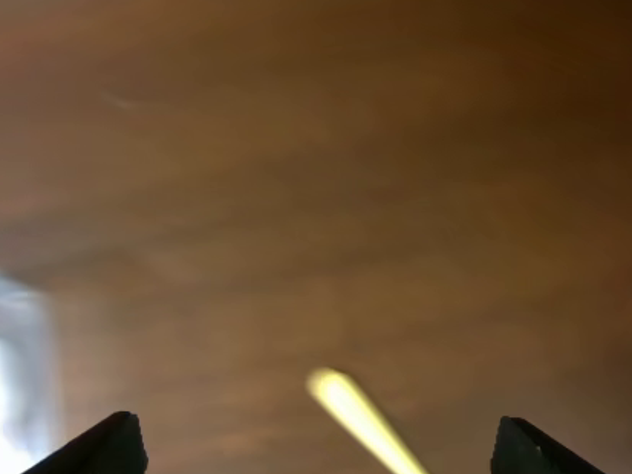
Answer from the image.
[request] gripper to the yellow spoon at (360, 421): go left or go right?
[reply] For the yellow spoon at (360, 421), it's right.
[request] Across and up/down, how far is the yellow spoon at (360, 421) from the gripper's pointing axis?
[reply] You'd move 1.0 in right and 6.1 in down.
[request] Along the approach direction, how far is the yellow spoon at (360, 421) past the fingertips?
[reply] Around 6.8 in to go.
